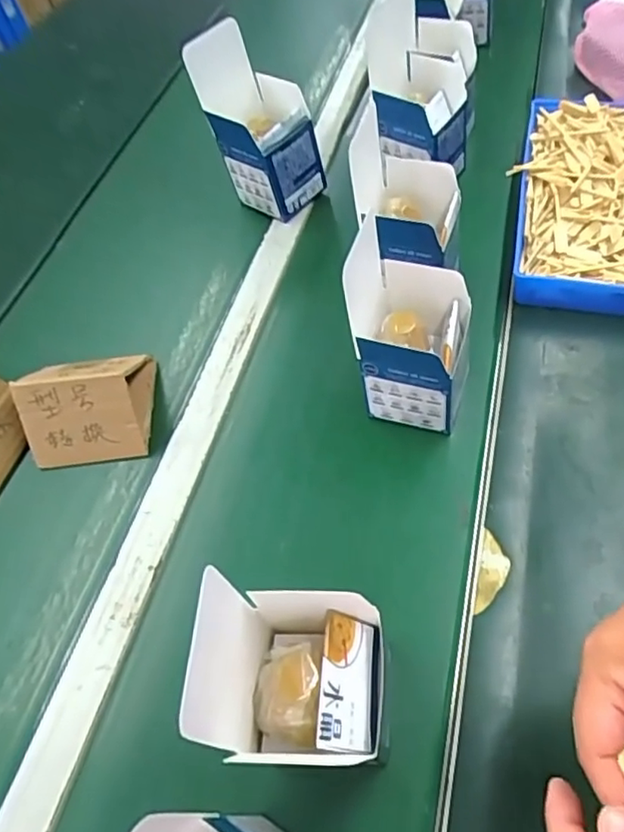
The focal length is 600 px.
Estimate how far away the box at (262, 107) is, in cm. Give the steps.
Opposite edges: (218, 22), (297, 215)
Real size ≈ 23.5 cm
Apparent size = √((297 - 218)² + (215 - 22)²) = 209 px
Distance from the camera = focal length · real size / apparent size = 600 · 23.5 / 209 = 67.5 cm
